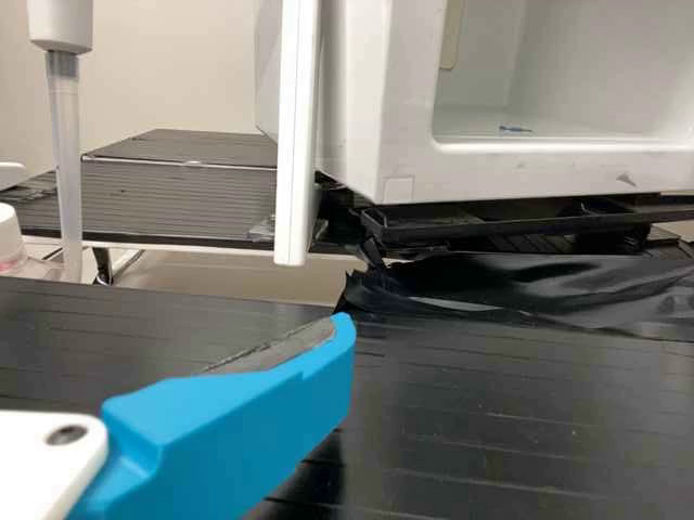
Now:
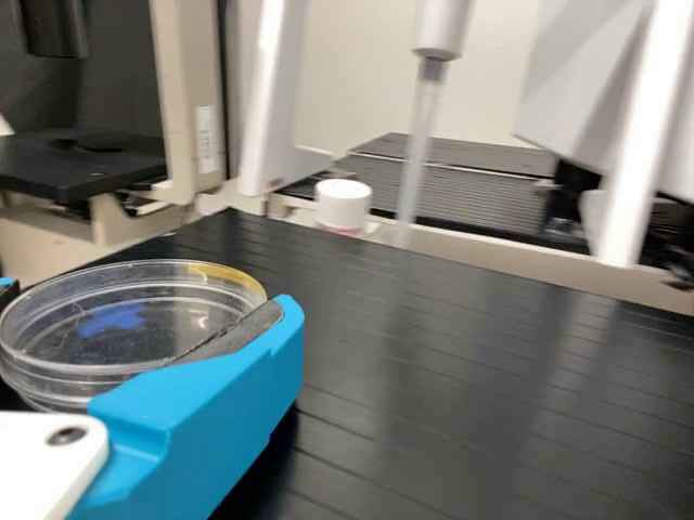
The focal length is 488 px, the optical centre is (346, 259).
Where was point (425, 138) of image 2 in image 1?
[66, 144]
